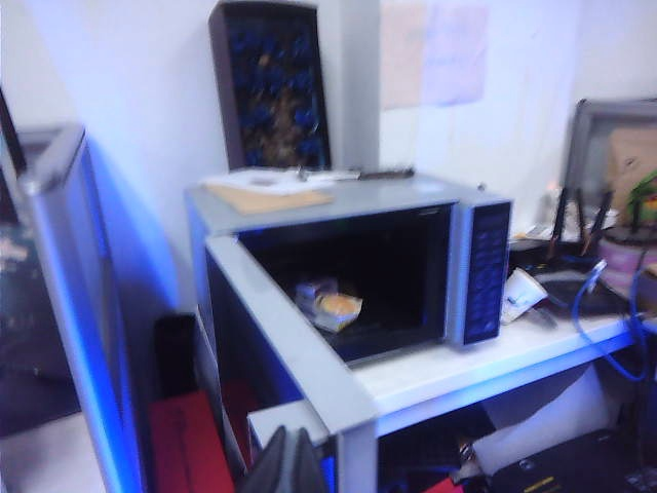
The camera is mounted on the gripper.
Question: The spot at <141, 34> is how far from the camera? No need to be exact. Answer in a sentence.
Answer: I'd estimate 97 cm.

Question: what depth is the spot at <544, 272> at
No need to be exact. Tell me briefly.
Answer: Around 97 cm.

Question: What's the length of the vector from the spot at <544, 272> to the spot at <447, 308>? No need to be exact. Answer in a sentence.
Answer: That's roughly 32 cm.

Question: Does the spot at <233, 153> sit beyond the 69 cm mark from the camera?
Answer: Yep.

Question: Depth to the spot at <72, 254>, please. No need to be exact. Answer in a sentence.
Answer: It's 44 cm away.

Question: What's the range from the camera to the spot at <161, 347>? No need to be exact. Tell me briefly.
Answer: Looks like 109 cm.

Question: What's the camera depth reading for the spot at <447, 308>? No need to be exact. Tell me briefly.
Answer: Approximately 77 cm.

